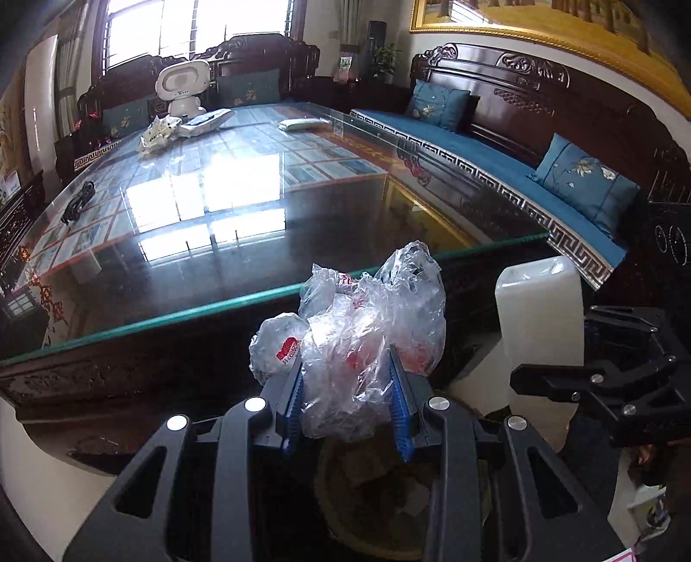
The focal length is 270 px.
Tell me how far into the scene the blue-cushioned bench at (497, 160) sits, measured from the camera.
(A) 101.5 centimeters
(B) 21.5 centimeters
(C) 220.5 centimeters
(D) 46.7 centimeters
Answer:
(A)
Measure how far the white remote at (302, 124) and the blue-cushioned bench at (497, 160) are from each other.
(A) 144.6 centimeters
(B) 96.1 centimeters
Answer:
(B)
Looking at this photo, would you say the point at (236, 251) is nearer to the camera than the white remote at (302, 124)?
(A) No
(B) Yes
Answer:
(B)
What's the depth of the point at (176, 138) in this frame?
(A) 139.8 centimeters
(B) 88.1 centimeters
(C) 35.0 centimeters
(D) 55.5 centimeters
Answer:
(D)
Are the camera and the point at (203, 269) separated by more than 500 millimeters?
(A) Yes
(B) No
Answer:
(B)
